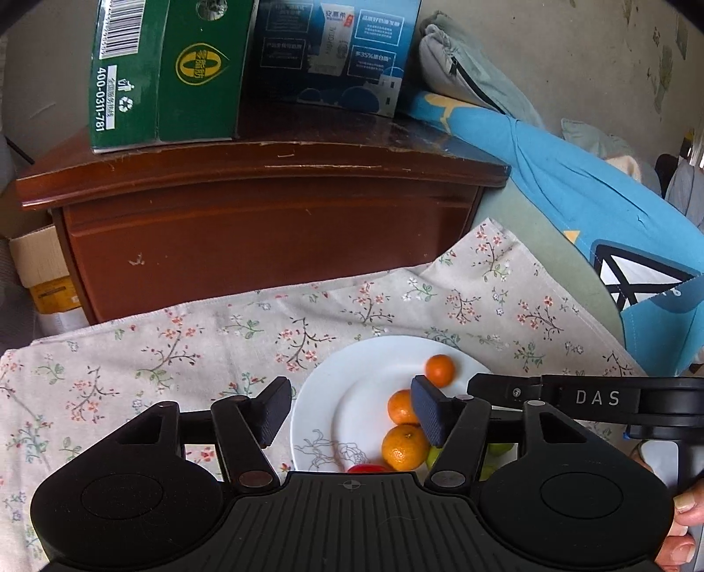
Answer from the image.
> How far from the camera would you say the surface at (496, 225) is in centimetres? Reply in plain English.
Looking through the camera, the surface at (496, 225) is about 33.9 centimeters away.
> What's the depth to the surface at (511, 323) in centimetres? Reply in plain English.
In camera coordinates, the surface at (511, 323) has a depth of 36.1 centimeters.
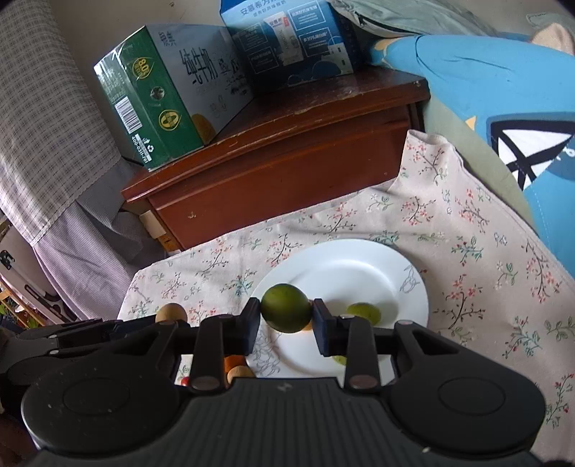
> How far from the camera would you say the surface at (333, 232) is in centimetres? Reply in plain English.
Looking through the camera, the surface at (333, 232) is about 37.7 centimeters away.
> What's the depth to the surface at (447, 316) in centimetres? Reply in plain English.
In camera coordinates, the surface at (447, 316) has a depth of 22.5 centimeters.
